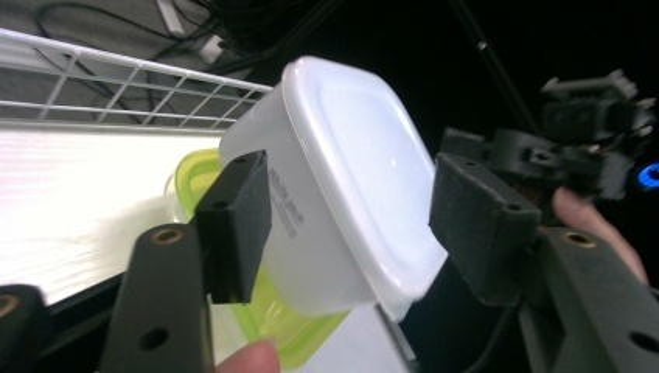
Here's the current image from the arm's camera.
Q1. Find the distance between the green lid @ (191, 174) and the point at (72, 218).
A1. 6.8 cm.

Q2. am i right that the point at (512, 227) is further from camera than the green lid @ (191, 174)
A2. No.

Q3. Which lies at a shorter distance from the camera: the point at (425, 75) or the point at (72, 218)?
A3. The point at (72, 218).

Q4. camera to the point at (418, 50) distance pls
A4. 133.4 cm.

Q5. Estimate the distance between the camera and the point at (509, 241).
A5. 7.7 cm.

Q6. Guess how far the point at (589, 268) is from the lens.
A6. 6.3 cm.

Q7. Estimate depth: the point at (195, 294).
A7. 6.0 cm.

